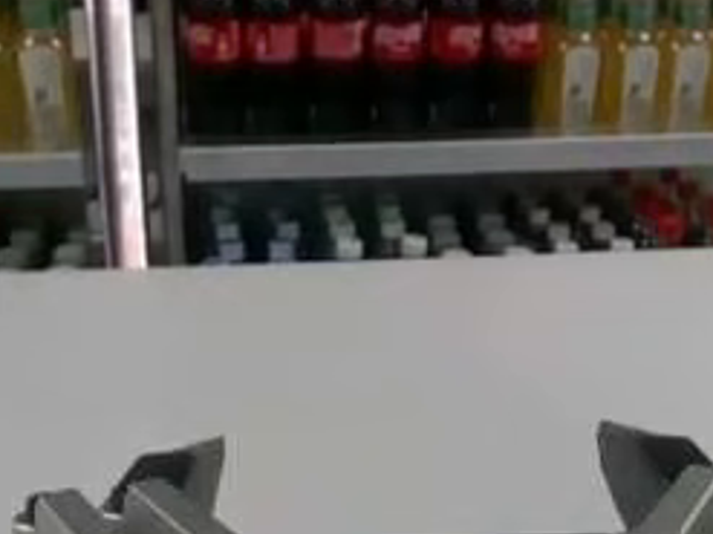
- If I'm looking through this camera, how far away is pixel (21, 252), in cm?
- 121.5 centimetres
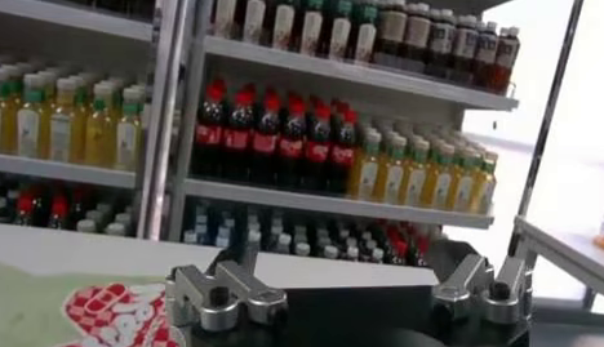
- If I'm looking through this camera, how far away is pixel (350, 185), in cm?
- 118.4 centimetres
